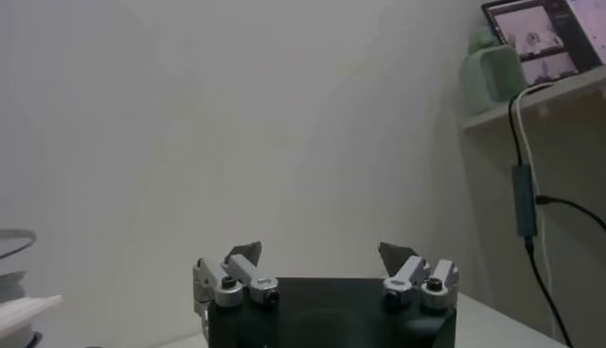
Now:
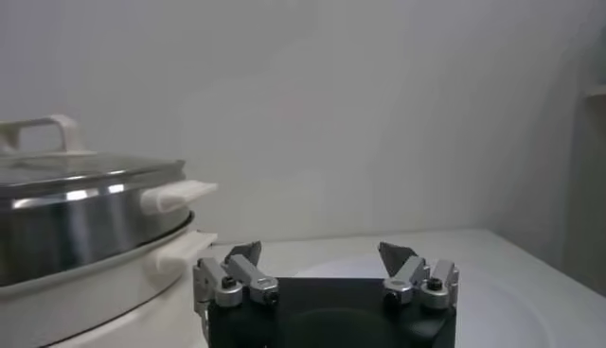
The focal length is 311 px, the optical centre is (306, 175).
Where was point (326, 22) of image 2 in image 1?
[216, 90]
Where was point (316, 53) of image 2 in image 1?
[211, 121]
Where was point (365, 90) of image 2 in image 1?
[267, 150]
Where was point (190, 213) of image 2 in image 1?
[34, 338]
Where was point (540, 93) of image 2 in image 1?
[427, 130]
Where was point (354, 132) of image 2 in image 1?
[263, 194]
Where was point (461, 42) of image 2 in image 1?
[348, 94]
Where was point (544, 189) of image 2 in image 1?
[455, 217]
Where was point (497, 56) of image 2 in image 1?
[383, 103]
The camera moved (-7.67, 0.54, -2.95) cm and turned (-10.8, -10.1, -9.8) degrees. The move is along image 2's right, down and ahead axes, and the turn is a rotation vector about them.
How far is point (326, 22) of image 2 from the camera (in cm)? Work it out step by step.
Same point in image 1: (216, 90)
Lens distortion: small
With the camera's turn undone = (216, 90) rotated by (10.8, 10.1, 9.8) degrees = (290, 16)
Parallax in x = 290 - 326 = -36 px
Pixels from centre = 290 - 306 = -16 px
Depth = (focal length × move right - pixels from centre × move ahead) / parallax = (311 × (-7.67) - (-16) × (-2.95)) / (-36) = (-2385.37 - 47.2) / (-36) = -2432.57 / (-36) = 67.6 cm
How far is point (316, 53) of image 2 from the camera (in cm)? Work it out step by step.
Same point in image 1: (211, 121)
Lens distortion: small
With the camera's turn undone = (211, 121) rotated by (10.8, 10.1, 9.8) degrees = (280, 50)
Parallax in x = 280 - 316 = -36 px
Pixels from centre = 280 - 306 = -26 px
Depth = (focal length × move right - pixels from centre × move ahead) / parallax = (311 × (-7.67) - (-26) × (-2.95)) / (-36) = (-2385.37 - 76.7) / (-36) = -2462.07 / (-36) = 68.4 cm
